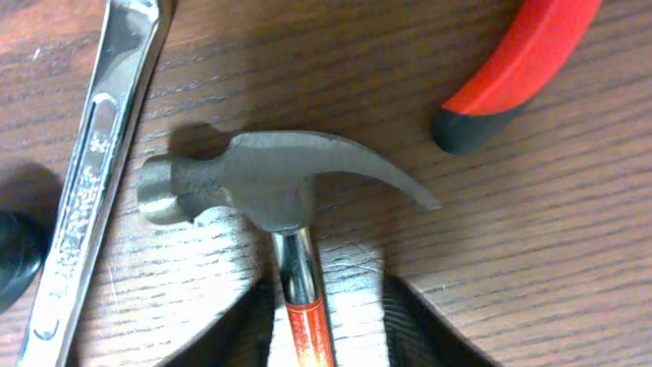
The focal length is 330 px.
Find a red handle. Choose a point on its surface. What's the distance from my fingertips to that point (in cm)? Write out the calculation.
Where the fingertips would meet: at (322, 303), depth: about 9.5 cm
Red handle: at (509, 61), depth: about 6.7 cm
Ahead = object depth - fingertip depth = 6.7 - 9.5 = -2.8 cm
Right of the fingertips: about 3.8 cm
Down from the fingertips: about -5.9 cm
Total distance = sqrt(ahead^2 + right^2 + down^2) = sqrt((-2.8)^2 + 3.8^2 + (-5.9)^2) = 7.6 cm
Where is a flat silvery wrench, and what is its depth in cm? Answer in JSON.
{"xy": [93, 173], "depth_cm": 8.0}
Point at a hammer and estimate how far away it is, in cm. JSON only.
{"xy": [280, 177], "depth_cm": 7.6}
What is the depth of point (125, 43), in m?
0.074
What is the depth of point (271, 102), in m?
0.081
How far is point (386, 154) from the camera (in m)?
0.084
